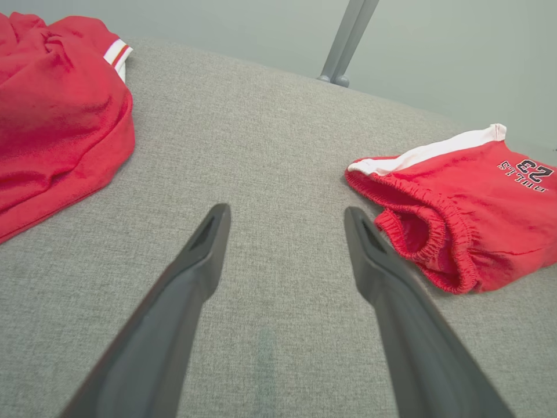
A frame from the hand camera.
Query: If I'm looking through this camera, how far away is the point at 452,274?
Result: 20.9 centimetres
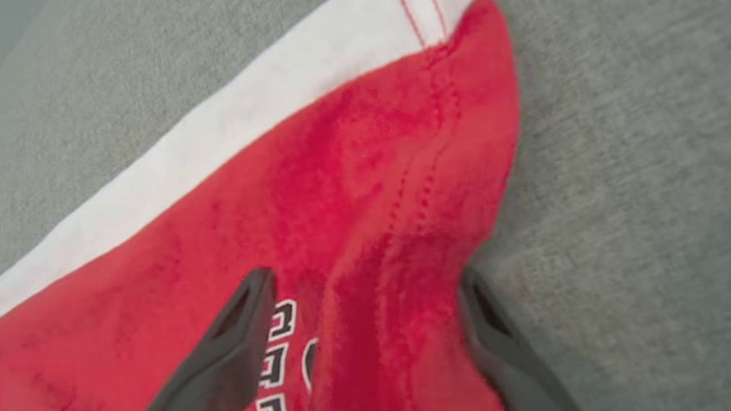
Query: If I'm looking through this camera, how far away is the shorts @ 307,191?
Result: 10.8 centimetres
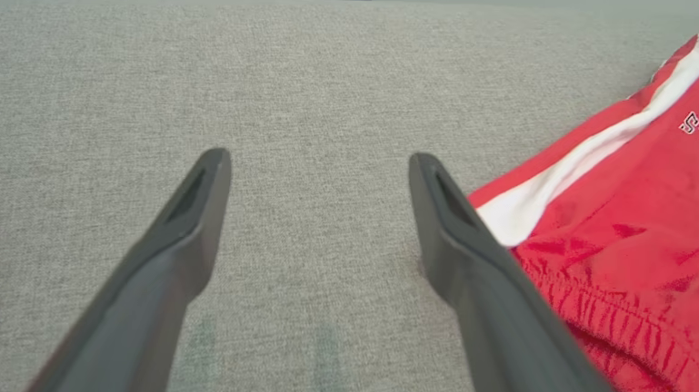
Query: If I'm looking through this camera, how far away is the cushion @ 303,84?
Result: 25.5 centimetres
